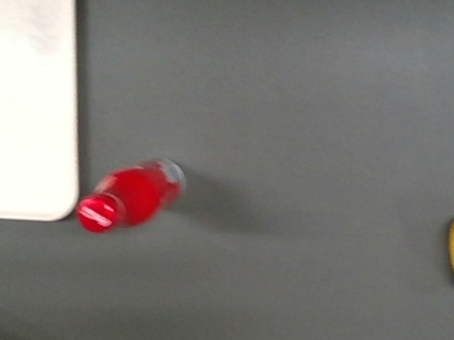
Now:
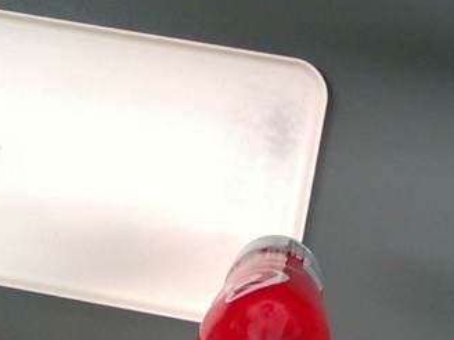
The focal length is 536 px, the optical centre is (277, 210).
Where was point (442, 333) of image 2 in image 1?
[224, 202]
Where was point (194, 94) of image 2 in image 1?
out of view
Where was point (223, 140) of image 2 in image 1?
out of view
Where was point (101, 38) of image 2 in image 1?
out of view
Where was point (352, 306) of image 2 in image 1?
hidden
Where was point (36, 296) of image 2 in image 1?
out of view
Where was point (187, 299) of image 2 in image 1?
out of view
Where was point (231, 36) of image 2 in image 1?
out of view
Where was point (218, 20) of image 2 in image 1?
out of view
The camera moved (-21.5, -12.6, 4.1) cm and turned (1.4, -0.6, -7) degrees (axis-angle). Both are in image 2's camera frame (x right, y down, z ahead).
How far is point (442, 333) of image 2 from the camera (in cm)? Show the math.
Match in image 1: (224, 202)
Lens distortion: small
Without the rotation = (224, 202) rotated by (-1.4, 0.6, 7) degrees = (230, 209)
Disparity in x = 230 - 442 = -212 px
Pixels from centre = 230 - 277 = -47 px
Depth = (focal length * move right - pixels from centre * move ahead) / disparity = (536 * (-21.5) - (-47) * 4.1) / (-212) = (-11524 - (-192.7)) / (-212) = -11331.3 / (-212) = 53.4 cm
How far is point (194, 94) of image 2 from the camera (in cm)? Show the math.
Match in image 1: out of view, so can't triangulate
Depth by eye ~ 50.8 cm
